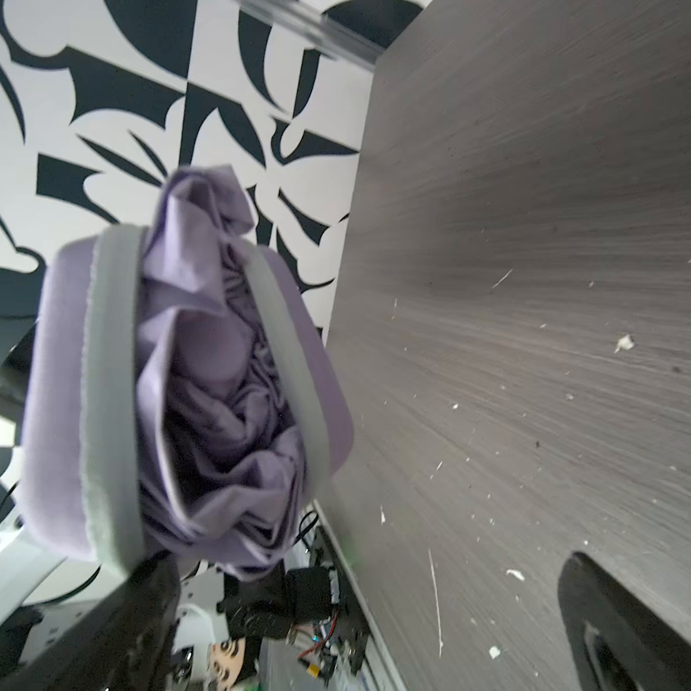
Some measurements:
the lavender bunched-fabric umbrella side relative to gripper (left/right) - left
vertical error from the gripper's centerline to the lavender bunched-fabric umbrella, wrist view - 5 centimeters up
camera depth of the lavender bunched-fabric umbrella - 8 centimeters
